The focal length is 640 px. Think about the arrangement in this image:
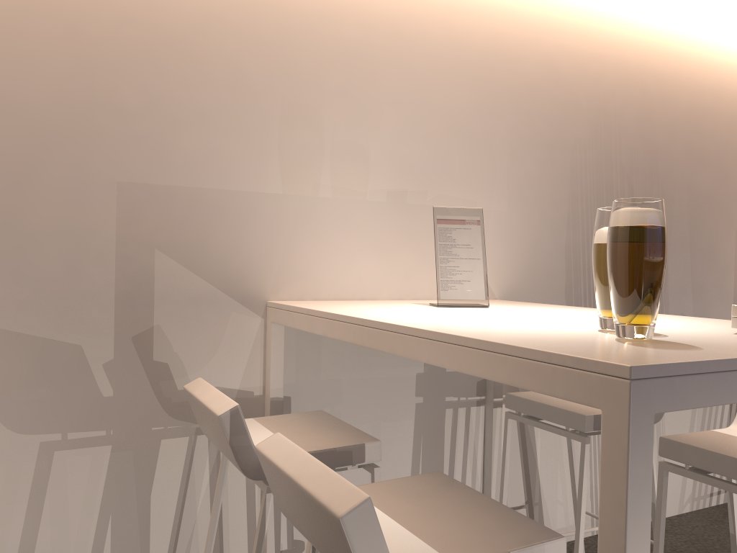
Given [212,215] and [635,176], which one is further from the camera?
[635,176]

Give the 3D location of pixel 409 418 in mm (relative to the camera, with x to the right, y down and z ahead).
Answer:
(160, 548, 2462)

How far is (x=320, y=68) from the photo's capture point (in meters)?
2.25

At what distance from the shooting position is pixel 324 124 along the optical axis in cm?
227

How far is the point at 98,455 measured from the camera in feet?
6.38

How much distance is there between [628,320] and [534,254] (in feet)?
5.21

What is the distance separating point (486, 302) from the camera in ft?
6.79

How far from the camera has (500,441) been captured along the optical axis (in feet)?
8.56

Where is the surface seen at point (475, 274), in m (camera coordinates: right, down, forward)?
(0.35, -0.01, 2.09)

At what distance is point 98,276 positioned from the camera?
1.93m

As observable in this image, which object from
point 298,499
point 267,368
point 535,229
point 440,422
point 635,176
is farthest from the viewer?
point 635,176

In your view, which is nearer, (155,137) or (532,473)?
(155,137)

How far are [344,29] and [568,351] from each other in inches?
66.3

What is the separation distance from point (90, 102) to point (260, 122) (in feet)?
1.73

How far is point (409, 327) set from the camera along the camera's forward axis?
53.4 inches

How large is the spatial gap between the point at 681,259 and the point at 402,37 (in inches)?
71.7

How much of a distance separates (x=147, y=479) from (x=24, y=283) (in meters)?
0.71

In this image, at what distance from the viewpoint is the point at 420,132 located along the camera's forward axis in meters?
2.45

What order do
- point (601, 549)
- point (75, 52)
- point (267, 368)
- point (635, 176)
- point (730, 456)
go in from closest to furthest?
1. point (601, 549)
2. point (730, 456)
3. point (75, 52)
4. point (267, 368)
5. point (635, 176)

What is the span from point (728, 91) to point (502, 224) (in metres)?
1.65

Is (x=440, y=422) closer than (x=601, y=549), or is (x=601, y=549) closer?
(x=601, y=549)

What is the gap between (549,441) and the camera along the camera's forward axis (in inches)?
110

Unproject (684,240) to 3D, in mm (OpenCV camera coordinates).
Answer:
(1581, -182, 3191)
